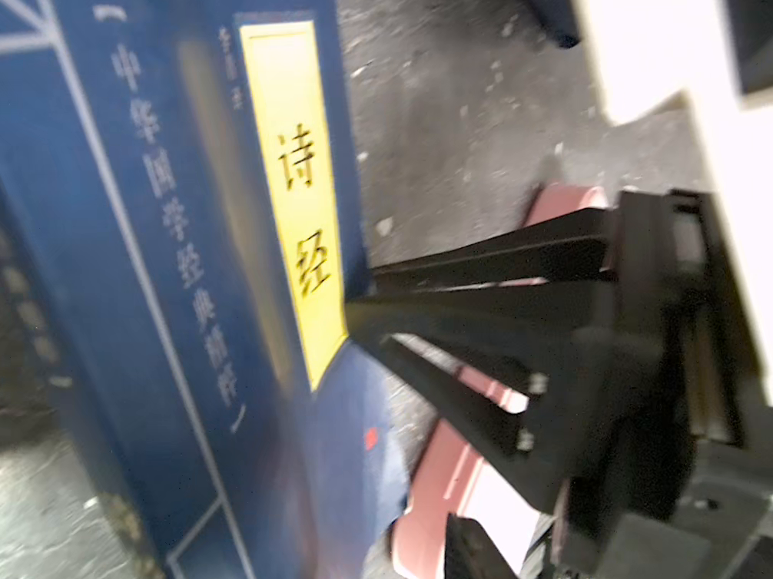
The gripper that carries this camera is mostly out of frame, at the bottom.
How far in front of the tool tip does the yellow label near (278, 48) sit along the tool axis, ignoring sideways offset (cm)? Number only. 8.1
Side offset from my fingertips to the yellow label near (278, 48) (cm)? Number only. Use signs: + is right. -1.4
